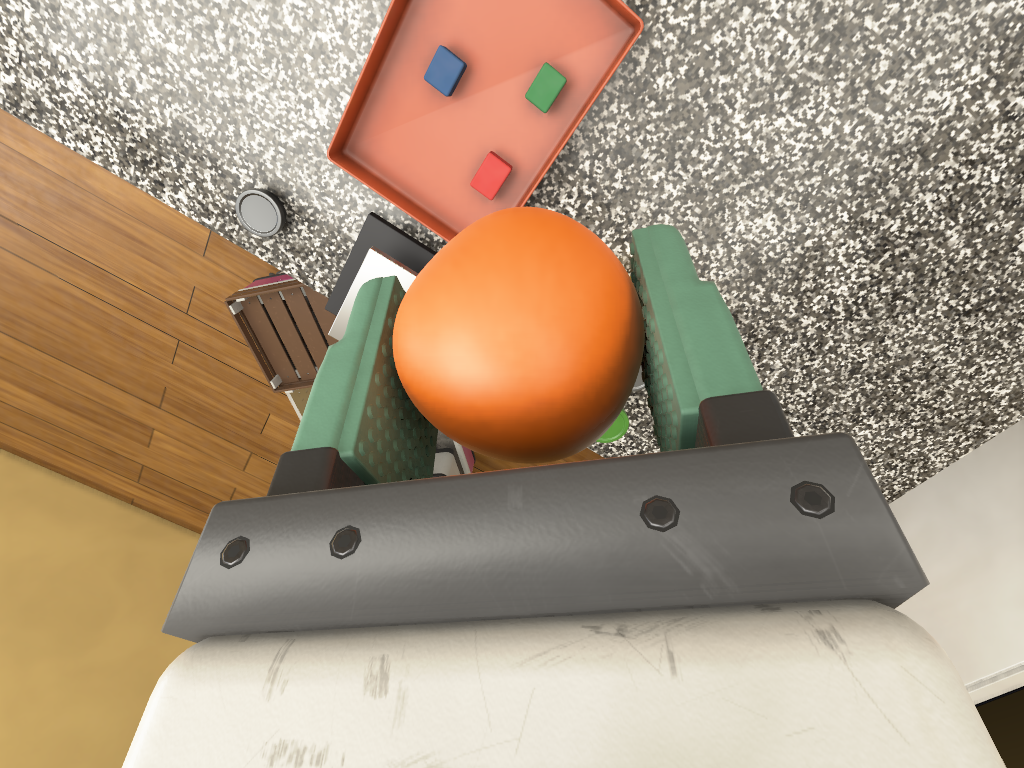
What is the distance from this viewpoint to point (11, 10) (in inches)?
21.56

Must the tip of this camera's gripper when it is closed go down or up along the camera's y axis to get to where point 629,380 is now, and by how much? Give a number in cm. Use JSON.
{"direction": "down", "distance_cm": 1.9}

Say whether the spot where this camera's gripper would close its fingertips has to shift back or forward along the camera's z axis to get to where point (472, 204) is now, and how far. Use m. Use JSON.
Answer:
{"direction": "forward", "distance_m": 0.488}

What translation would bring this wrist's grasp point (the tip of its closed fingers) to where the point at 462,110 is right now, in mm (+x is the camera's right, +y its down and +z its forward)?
(-61, -298, 434)

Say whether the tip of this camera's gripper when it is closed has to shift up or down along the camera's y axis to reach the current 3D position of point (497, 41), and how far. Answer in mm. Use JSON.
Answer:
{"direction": "up", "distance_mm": 352}

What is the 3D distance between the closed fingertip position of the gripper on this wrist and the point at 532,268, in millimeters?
43

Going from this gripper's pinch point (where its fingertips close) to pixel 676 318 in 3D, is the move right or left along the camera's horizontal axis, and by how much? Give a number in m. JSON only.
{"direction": "right", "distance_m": 0.027}

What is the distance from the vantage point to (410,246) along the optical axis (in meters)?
0.639

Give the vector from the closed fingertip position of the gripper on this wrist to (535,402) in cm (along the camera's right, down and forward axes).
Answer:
(0.1, 2.3, -4.5)

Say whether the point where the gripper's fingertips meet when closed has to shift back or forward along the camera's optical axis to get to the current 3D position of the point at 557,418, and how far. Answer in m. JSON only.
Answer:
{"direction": "back", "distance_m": 0.042}

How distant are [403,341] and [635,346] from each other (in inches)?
1.82

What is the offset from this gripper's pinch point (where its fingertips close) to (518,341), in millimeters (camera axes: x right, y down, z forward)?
(-2, 13, -47)

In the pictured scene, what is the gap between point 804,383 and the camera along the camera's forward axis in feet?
2.355

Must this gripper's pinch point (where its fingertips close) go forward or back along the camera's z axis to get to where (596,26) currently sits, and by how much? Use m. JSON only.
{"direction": "forward", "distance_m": 0.384}

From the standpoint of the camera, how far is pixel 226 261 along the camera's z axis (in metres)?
1.677

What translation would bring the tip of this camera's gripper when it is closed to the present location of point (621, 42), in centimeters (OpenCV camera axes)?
(11.4, -34.6, 38.9)

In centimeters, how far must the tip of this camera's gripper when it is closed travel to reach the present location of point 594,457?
193.4

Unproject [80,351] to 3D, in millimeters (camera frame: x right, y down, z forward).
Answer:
(-1710, -129, 1921)

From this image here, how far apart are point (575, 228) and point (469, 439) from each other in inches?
1.87

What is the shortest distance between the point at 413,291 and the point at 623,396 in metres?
0.047
